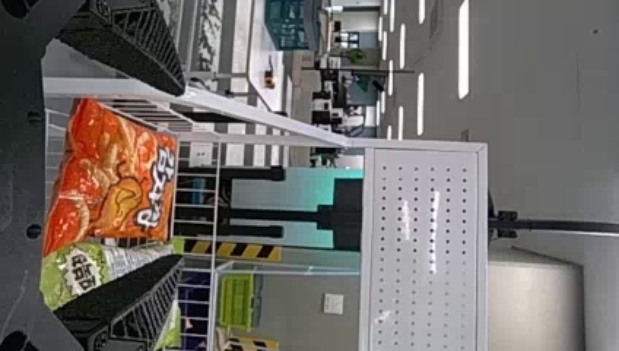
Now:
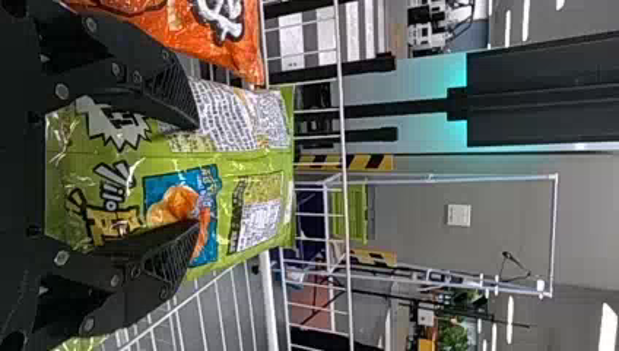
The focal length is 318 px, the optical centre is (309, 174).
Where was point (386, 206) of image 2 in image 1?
[272, 294]
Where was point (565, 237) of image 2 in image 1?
hidden
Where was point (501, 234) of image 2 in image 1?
hidden
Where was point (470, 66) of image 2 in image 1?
[336, 189]
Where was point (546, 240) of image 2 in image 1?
hidden
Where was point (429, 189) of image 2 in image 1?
[309, 279]
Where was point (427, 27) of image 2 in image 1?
[327, 127]
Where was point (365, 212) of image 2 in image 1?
[252, 300]
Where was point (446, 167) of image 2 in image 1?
[325, 260]
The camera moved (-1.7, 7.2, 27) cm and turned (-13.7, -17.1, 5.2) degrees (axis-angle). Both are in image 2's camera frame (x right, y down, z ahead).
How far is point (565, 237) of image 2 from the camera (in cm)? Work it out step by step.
In image 1: hidden, so can't triangulate
Depth by eye ≈ 165.2 cm
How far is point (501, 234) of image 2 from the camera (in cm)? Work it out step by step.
In image 1: hidden, so can't triangulate
Depth by eye ≈ 173.7 cm
